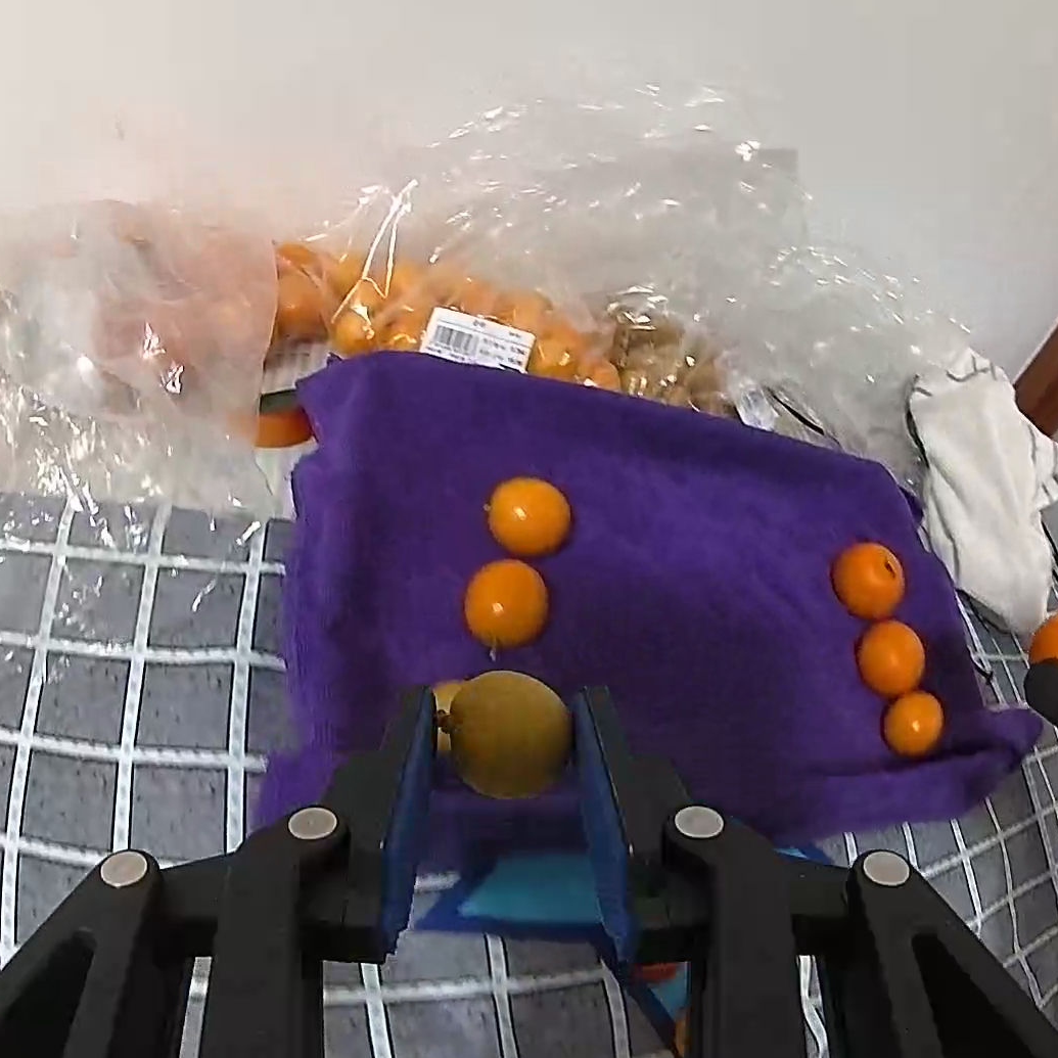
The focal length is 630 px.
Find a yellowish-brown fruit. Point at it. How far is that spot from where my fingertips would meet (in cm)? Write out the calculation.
Where the fingertips would meet: pixel (500, 707), depth ≈ 13.1 cm
Yellowish-brown fruit: pixel (510, 732), depth ≈ 11.3 cm
Forward = object depth - fingertip depth = 11.3 - 13.1 = -1.8 cm
Right of the fingertips ≈ 0.2 cm
Down from the fingertips ≈ 0.0 cm
Total distance = √(forward² + right² + down²) = √((-1.8)² + 0.2² + 0.0²) = 1.8 cm
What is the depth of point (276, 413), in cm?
29.3
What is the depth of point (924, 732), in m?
0.249
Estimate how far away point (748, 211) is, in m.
0.355
